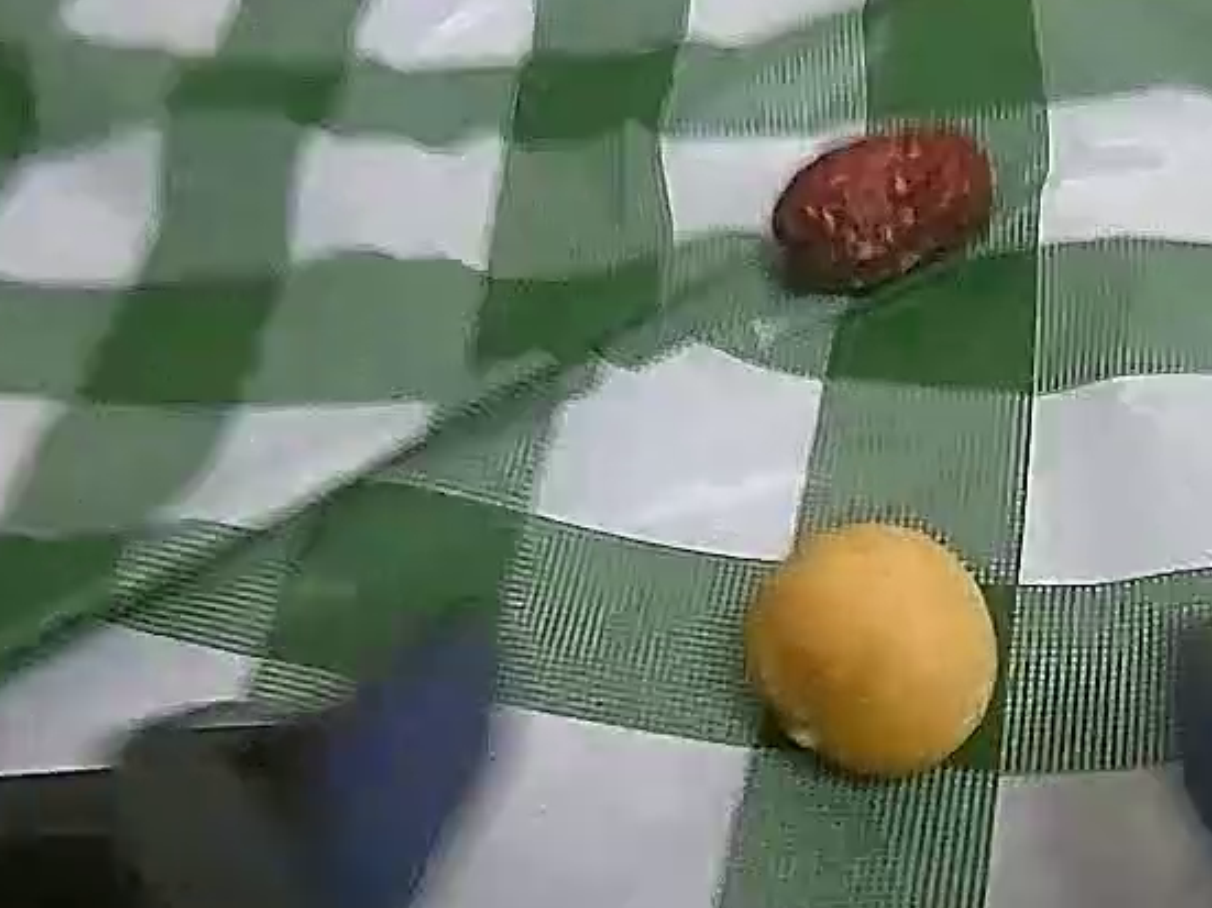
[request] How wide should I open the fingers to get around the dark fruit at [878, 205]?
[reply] 2.0 cm
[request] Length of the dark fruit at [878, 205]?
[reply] 3.2 cm
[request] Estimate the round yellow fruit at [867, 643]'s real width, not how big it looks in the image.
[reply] 2.7 cm
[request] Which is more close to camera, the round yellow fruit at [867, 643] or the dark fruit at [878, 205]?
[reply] the round yellow fruit
